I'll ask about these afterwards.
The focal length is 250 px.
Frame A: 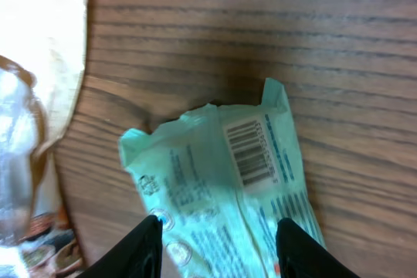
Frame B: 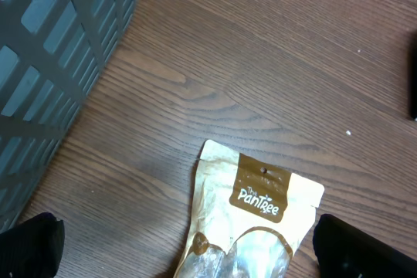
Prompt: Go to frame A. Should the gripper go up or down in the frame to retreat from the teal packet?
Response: down

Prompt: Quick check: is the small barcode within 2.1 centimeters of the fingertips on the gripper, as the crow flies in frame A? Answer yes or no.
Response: no

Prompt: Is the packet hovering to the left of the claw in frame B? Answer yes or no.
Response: no

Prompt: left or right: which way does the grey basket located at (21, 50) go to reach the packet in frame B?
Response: right

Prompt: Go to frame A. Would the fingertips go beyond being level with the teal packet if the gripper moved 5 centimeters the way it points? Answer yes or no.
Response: yes

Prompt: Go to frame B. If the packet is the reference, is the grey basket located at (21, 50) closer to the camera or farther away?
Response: closer

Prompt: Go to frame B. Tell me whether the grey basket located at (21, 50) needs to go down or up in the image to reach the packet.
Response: down

